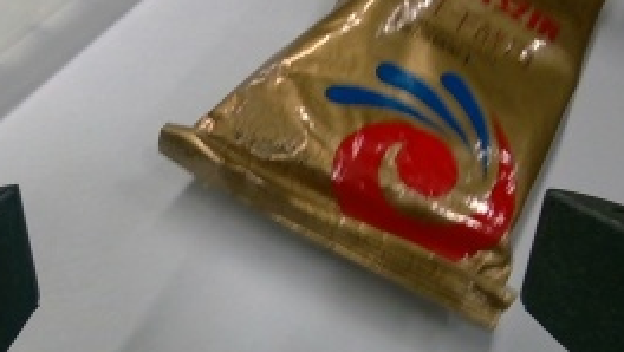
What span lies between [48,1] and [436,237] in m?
0.162

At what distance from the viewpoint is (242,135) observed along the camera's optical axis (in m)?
0.139

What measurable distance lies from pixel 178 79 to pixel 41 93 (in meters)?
0.048

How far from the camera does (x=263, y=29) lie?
199mm

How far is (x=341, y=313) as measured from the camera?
135mm

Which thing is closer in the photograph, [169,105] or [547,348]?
[547,348]

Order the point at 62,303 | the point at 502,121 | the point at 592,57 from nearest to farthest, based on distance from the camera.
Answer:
1. the point at 62,303
2. the point at 502,121
3. the point at 592,57

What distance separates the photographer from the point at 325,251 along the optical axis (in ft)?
0.476

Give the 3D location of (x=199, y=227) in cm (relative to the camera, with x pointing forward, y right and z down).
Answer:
(14.6, -3.3, 1.5)

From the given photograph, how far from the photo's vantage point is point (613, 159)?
17.3cm

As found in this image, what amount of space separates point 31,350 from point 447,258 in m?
0.108

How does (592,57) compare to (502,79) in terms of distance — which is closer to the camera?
(502,79)

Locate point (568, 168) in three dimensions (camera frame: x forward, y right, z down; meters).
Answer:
(0.169, 0.078, -0.002)

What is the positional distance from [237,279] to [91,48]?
0.110 metres

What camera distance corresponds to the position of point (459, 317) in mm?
137

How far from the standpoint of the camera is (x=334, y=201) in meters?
0.134

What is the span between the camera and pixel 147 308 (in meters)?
0.130

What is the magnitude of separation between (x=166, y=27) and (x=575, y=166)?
149mm

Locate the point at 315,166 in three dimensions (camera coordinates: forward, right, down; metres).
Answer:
(0.135, 0.000, -0.002)

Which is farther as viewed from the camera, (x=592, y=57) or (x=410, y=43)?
(x=592, y=57)

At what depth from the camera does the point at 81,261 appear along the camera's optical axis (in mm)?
136

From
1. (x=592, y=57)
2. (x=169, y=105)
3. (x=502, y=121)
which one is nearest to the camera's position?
(x=502, y=121)

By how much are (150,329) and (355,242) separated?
58mm
